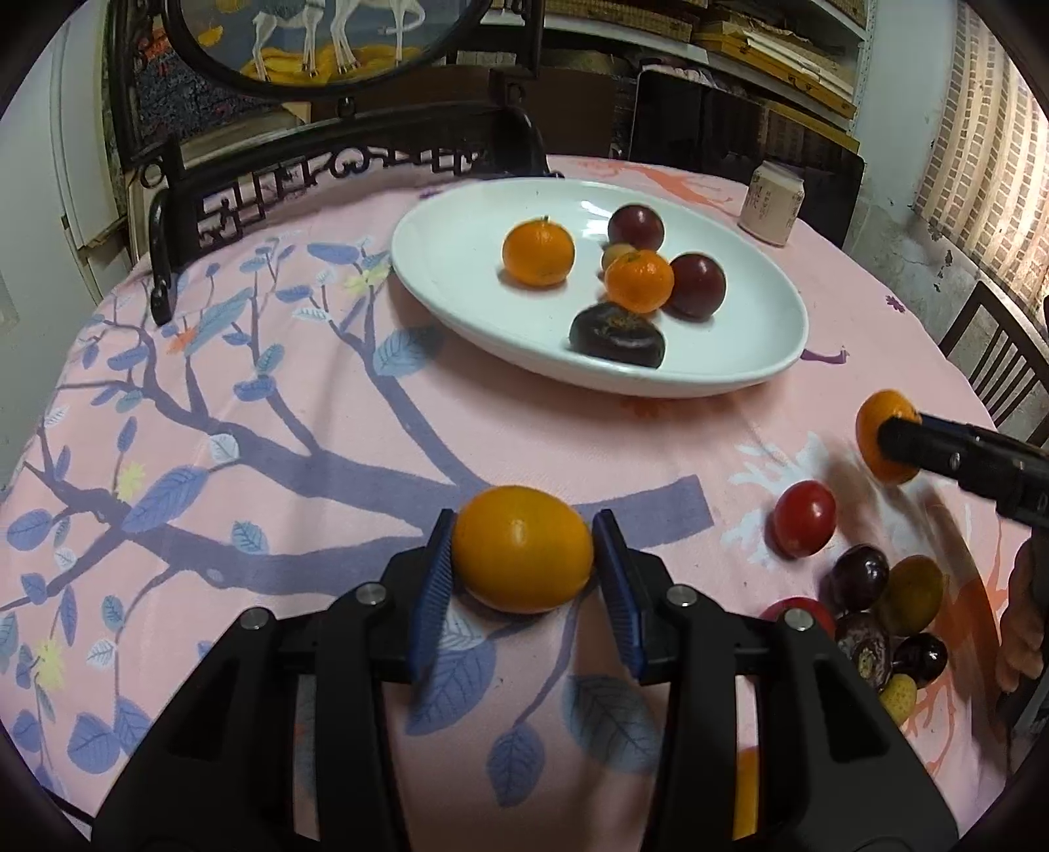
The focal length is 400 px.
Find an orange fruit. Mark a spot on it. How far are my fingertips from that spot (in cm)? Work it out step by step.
Where the fingertips would meet: at (523, 520), depth ~ 13.1 cm
Orange fruit: at (522, 548), depth ~ 9.7 cm
Ahead = object depth - fingertip depth = 9.7 - 13.1 = -3.4 cm
Right of the fingertips ~ 0.0 cm
Down from the fingertips ~ -0.2 cm
Distance = sqrt(ahead**2 + right**2 + down**2) = sqrt((-3.4)**2 + 0.0**2 + (-0.2)**2) = 3.4 cm
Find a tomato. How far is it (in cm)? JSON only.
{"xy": [806, 510], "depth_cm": 12.3}
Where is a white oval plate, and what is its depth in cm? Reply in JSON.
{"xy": [446, 250], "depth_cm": 23.5}
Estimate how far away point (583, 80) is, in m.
0.787
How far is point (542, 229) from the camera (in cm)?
20.4
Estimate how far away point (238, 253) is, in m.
0.253
